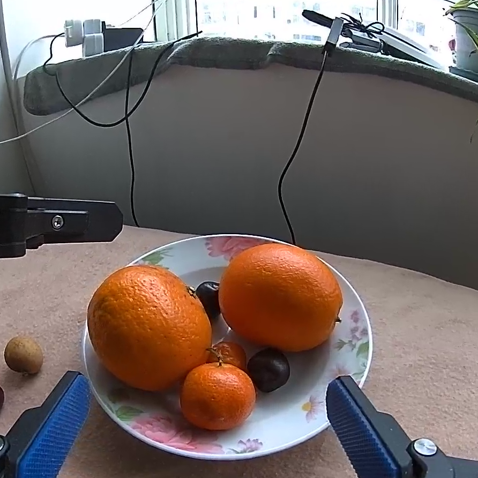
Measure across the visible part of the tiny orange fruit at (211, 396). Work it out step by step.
Physical size ~ 3.6 cm
Opposite edges: (180, 396), (255, 396)
Apparent size = 255 - 180 = 75 px
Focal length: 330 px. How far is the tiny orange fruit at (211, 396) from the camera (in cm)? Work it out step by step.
Depth = focal length * physical size / apparent size = 330 * 3.6 / 75 = 15.8 cm
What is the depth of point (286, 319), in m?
0.175
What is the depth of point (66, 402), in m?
0.093
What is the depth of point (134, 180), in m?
0.474
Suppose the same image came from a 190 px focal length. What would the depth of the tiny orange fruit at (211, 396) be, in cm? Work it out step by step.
Depth = focal length * physical size / apparent size = 190 * 3.6 / 75 = 9.1 cm
